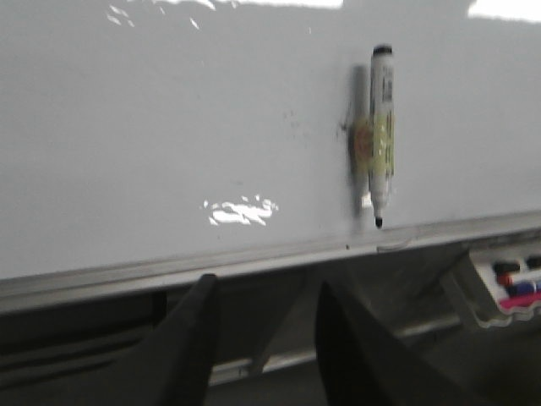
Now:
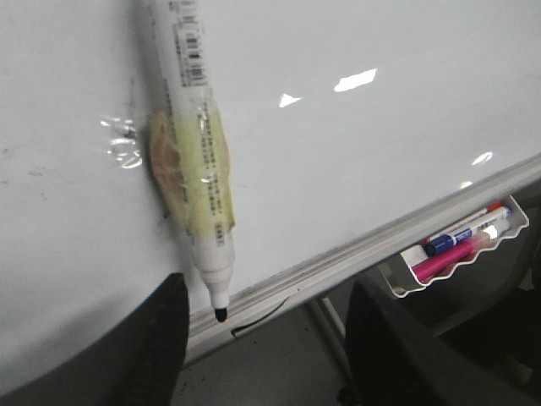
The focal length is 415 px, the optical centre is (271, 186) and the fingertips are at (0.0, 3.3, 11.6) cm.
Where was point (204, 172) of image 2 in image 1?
[385, 142]
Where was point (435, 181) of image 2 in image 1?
[515, 194]
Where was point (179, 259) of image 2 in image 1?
[354, 197]
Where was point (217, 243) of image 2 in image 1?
[385, 178]
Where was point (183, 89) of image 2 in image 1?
[382, 103]
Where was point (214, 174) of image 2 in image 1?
[389, 144]
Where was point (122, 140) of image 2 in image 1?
[341, 130]
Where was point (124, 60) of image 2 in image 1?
[349, 93]
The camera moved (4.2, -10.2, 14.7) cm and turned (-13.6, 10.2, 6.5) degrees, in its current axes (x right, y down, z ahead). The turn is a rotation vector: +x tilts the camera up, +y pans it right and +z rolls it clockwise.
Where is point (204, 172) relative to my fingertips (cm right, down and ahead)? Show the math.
Match in image 1: (385, 142)
Lens distortion: small
Without the rotation = (385, 142) rotated by (13.6, -10.2, -6.5) degrees = (301, 32)
Shift in y = 32 - 172 = -140 px
Pixels from centre = 32 - 186 = -154 px
Depth = (focal length * move down - pixels from centre * move ahead) / shift = (415 * (-10.2) - (-154) * 14.7) / (-140) = (-4233 - (-2263.8)) / (-140) = -1969.2 / (-140) = 14.1 cm
Right of the camera = (x - centre x) * depth / focal length = (204 - 271) * 14.1 / 415 = -2.3 cm
Down from the camera = (y - centre y) * depth / focal length = (172 - 186) * 14.1 / 415 = -0.5 cm
Offset = (right, down, depth) - fingertips = (-2.3, -0.5, 14.1) - (0.0, 3.3, 11.6) = (-2.3, -3.8, 2.5) cm
Would closing now pinch that exact spot? no
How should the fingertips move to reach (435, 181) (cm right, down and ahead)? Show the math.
Match in image 1: (515, 194)
Lens distortion: small
Without the rotation = (515, 194) rotated by (13.6, -10.2, -6.5) degrees = (424, 75)
Shift in y = 75 - 181 = -106 px
Pixels from centre = 75 - 186 = -111 px
Depth = (focal length * move down - pixels from centre * move ahead) / shift = (415 * (-10.2) - (-111) * 14.7) / (-106) = (-4233 - (-1631.7)) / (-106) = -2601.3 / (-106) = 24.5 cm
Right of the camera = (x - centre x) * depth / focal length = (435 - 271) * 24.5 / 415 = 9.7 cm
Down from the camera = (y - centre y) * depth / focal length = (181 - 186) * 24.5 / 415 = -0.3 cm
Offset = (right, down, depth) - fingertips = (9.7, -0.3, 24.5) - (0.0, 3.3, 11.6) = (9.7, -3.6, 12.9) cm
Would closing now pinch that exact spot? no
